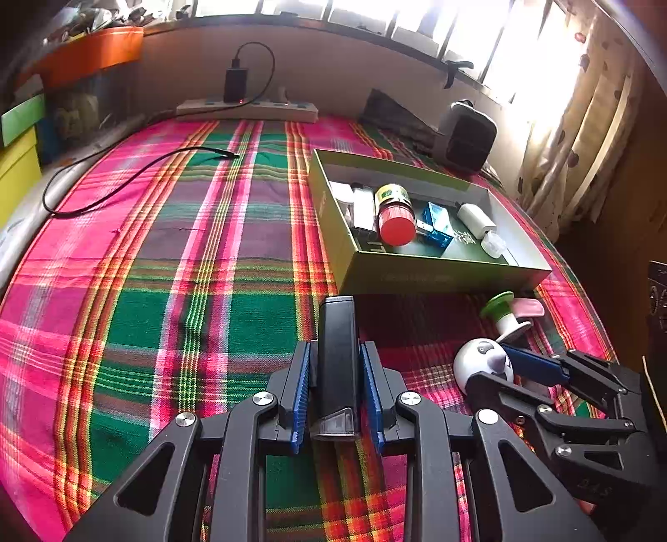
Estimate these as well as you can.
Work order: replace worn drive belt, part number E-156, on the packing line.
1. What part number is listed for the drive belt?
The drive belt's part number is E-156.
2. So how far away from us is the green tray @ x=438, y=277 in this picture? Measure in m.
0.160
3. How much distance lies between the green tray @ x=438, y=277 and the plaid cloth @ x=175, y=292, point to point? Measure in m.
0.165
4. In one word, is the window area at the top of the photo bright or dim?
Bright
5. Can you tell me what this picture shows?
A robot gripper holds a dark object above a table with a colourful plaid cloth, with an open green box of small items and a black cable nearby.
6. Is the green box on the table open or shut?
Open at the top
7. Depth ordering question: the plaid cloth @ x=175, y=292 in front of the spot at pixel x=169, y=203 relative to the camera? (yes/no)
yes
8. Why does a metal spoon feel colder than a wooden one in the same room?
Metal conducts heat away from your hand faster than wood does.
